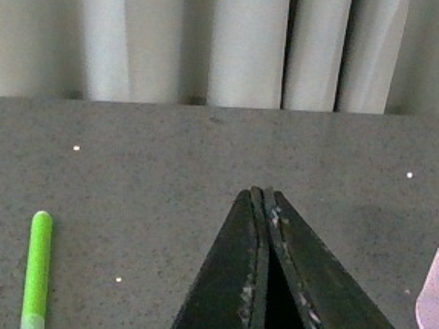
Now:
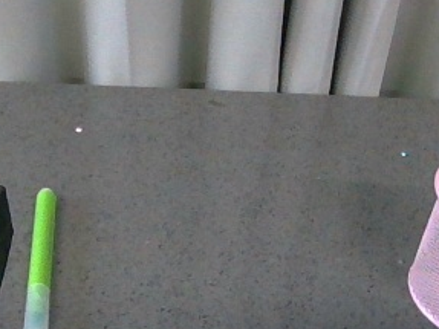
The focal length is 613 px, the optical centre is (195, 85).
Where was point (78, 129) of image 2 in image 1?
[76, 147]
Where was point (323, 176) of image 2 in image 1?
[327, 198]
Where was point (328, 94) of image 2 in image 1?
[332, 111]
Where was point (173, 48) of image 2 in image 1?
[174, 63]
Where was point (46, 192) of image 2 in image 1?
[42, 214]
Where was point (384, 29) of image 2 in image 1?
[390, 46]
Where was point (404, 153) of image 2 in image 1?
[410, 174]
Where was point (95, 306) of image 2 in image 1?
out of view
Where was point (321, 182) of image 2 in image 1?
[326, 205]
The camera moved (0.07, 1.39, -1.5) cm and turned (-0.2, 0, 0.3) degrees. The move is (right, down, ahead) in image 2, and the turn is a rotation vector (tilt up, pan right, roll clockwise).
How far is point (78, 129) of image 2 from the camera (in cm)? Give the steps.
In image 1: (76, 147)
Lens distortion: small
Corrected for the turn = (76, 147) rotated by (0.2, 0, -0.3) degrees = (76, 145)
Shift in y = 145 - 129 = 16 px
Pixels from centre = 145 - 85 = 60 px
Depth = (focal length * move down - pixels from centre * move ahead) / shift = (613 * 1.39 - 60 * (-1.5)) / 16 = (852.07 - (-90)) / 16 = 942.07 / 16 = 58.9 cm
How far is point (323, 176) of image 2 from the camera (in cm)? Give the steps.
In image 1: (327, 198)
Lens distortion: small
Corrected for the turn = (327, 198) rotated by (0.2, 0, -0.3) degrees = (328, 195)
Shift in y = 195 - 176 = 19 px
Pixels from centre = 195 - 85 = 110 px
Depth = (focal length * move down - pixels from centre * move ahead) / shift = (613 * 1.39 - 110 * (-1.5)) / 19 = (852.07 - (-165)) / 19 = 1017.07 / 19 = 53.5 cm
